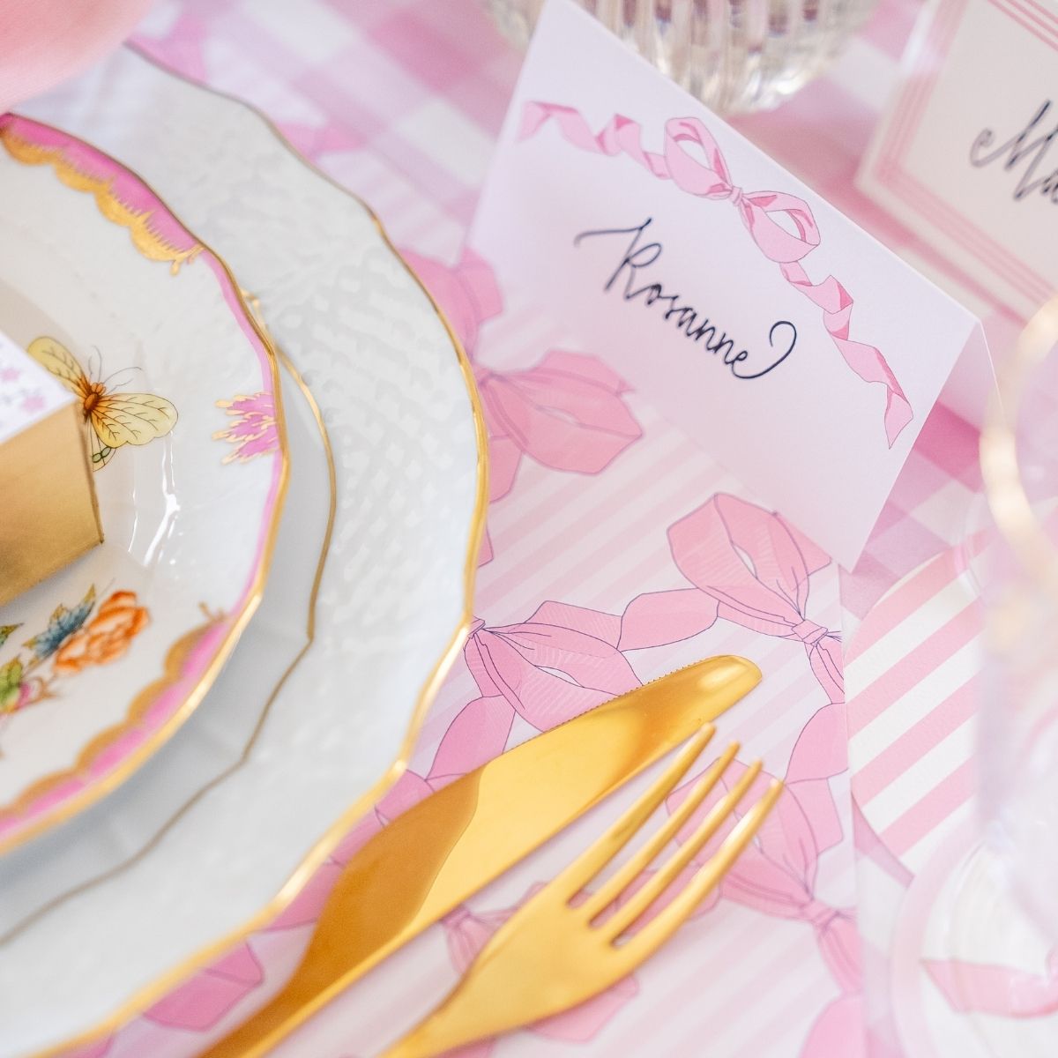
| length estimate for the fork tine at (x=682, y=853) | 4.3 cm |
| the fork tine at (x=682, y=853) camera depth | 36.0 cm |
